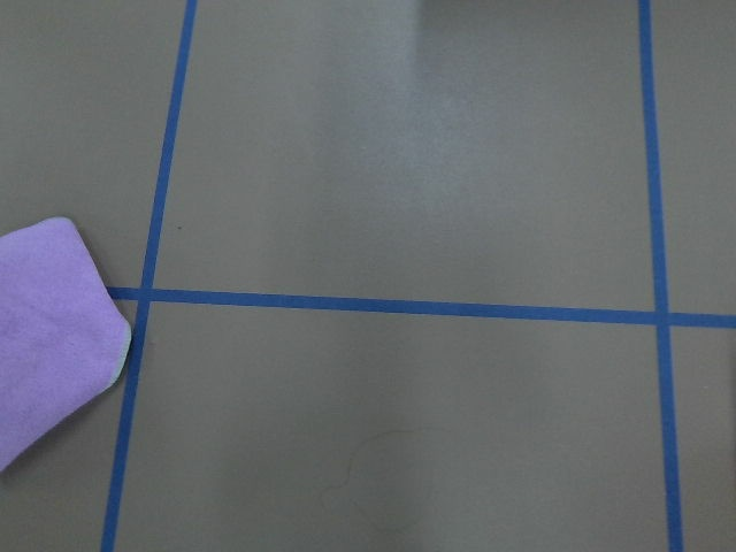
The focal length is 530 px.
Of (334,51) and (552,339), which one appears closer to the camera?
(552,339)

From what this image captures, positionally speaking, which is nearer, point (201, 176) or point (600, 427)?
point (600, 427)

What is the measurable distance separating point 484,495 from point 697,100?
0.356 meters

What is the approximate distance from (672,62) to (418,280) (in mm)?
281

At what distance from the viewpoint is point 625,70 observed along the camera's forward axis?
44.2 cm

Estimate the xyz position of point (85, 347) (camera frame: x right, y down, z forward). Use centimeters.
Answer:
(-21.2, 5.5, 39.7)

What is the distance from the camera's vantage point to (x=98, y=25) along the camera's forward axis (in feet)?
1.589

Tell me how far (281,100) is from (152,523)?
349 millimetres

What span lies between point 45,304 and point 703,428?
48.5cm

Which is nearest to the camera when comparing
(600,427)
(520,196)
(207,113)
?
(600,427)

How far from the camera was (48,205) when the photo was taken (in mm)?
450

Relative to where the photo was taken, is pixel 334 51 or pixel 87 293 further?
pixel 334 51

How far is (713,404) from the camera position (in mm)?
382

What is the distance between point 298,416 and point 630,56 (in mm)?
399

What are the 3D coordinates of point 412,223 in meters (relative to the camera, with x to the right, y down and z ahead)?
(0.034, -0.041, 0.426)

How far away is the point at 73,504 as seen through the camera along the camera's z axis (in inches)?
15.61

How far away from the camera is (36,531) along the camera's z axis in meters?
0.394

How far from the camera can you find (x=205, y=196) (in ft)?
1.452

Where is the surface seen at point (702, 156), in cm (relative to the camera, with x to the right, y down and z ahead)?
(26.4, -9.3, 42.2)

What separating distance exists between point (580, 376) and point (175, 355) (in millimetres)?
308

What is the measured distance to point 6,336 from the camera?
0.369 meters

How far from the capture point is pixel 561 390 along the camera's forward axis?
39.1 cm

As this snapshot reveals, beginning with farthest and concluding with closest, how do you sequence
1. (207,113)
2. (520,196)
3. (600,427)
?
(207,113), (520,196), (600,427)
